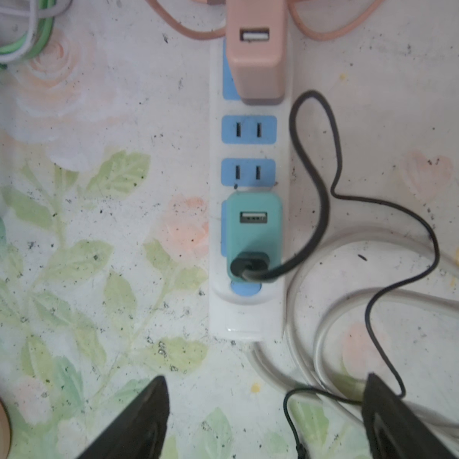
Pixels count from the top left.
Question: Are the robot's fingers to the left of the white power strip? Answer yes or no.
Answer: No

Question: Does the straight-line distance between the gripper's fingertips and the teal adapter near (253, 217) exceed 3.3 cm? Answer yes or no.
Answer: Yes

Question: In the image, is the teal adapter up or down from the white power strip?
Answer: up

